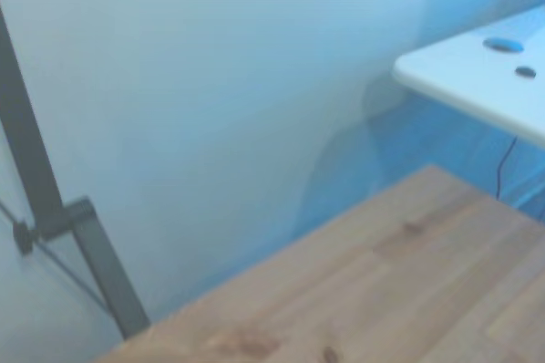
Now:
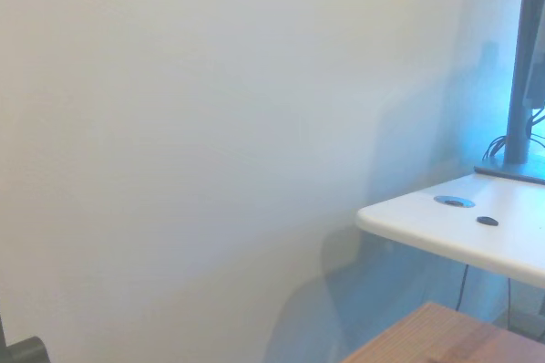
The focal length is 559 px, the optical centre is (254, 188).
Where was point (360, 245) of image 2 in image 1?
[405, 91]
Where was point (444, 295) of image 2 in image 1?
[497, 129]
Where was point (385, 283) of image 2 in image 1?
[430, 122]
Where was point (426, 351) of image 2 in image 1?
[407, 215]
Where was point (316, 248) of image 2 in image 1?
[354, 95]
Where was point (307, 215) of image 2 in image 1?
[345, 65]
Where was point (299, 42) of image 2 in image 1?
out of view
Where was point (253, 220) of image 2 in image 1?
[287, 75]
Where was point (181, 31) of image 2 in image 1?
out of view
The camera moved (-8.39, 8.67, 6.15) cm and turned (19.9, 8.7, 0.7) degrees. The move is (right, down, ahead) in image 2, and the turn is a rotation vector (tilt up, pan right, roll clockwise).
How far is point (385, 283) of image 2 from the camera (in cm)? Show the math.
In image 1: (430, 122)
Lens distortion: small
Corrected for the turn = (430, 122) rotated by (-19.9, -8.7, -0.7) degrees = (342, 316)
Parallax in x = 342 - 385 = -43 px
Pixels from centre = 342 - 254 = 88 px
Depth = (focal length * move right - pixels from centre * move ahead) / parallax = (559 * (-8.39) - 88 * 6.15) / (-43) = (-4690.01 - 541.2) / (-43) = -5231.21 / (-43) = 121.7 cm
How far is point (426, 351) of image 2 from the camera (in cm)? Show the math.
In image 1: (407, 215)
Lens distortion: small
Corrected for the turn = (407, 215) rotated by (-19.9, -8.7, -0.7) degrees = (328, 416)
Parallax in x = 328 - 426 = -98 px
Pixels from centre = 328 - 254 = 74 px
Depth = (focal length * move right - pixels from centre * move ahead) / parallax = (559 * (-8.39) - 74 * 6.15) / (-98) = (-4690.01 - 455.1) / (-98) = -5145.11 / (-98) = 52.5 cm
